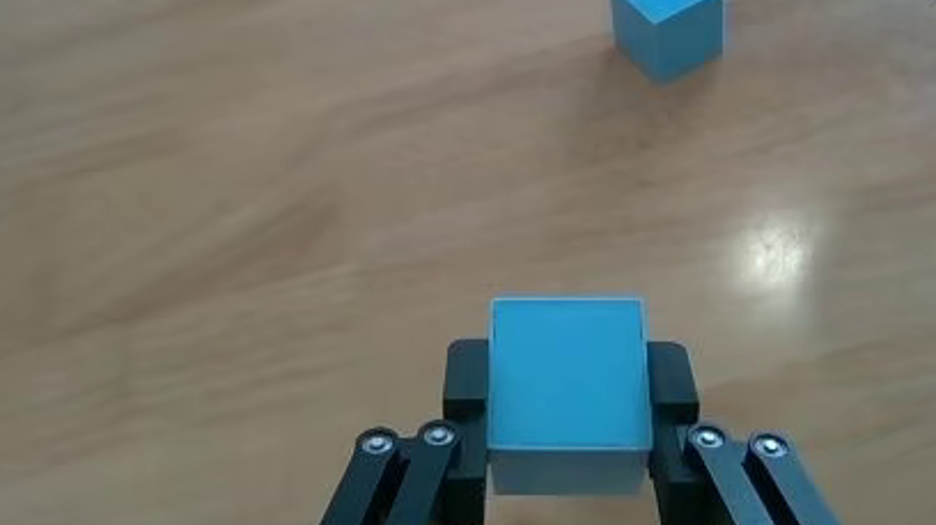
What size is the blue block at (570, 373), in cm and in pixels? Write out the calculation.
True span ≈ 3.7 cm
Edge pixels: (570, 299), (570, 494)
Apparent span = 494 − 299 = 195 px
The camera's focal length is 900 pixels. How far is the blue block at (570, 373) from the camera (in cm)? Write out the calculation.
Depth = focal length × true span ÷ apparent span = 900 × 3.7 ÷ 195 = 17.1 cm
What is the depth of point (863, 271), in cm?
26.9
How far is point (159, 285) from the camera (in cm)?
31.0
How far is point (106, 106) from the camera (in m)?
0.377
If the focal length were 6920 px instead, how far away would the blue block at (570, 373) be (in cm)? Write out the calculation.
Depth = focal length × true span ÷ apparent span = 6920 × 3.7 ÷ 195 = 131.3 cm
